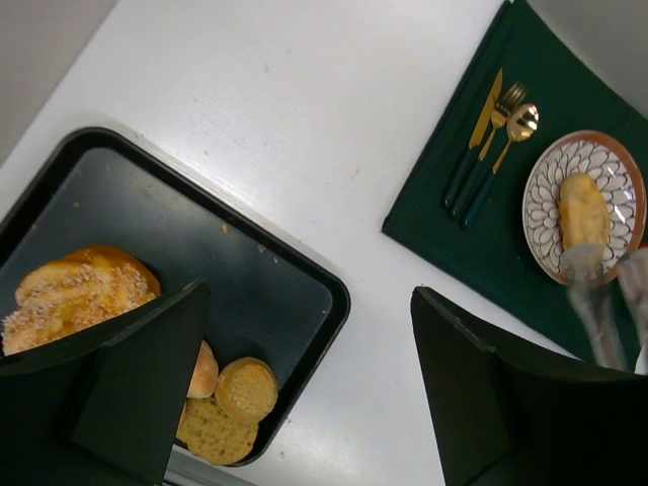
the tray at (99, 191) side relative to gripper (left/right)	left
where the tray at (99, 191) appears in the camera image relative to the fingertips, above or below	above
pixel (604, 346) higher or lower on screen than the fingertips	lower
